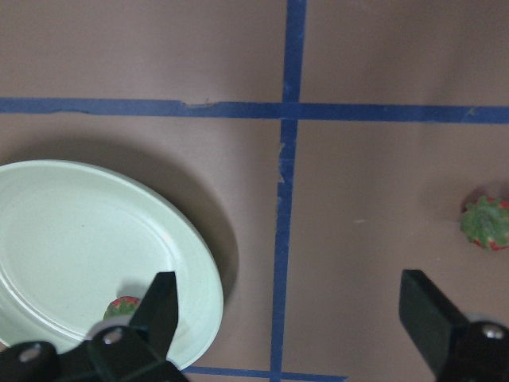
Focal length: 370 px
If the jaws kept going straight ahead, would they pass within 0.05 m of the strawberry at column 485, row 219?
No
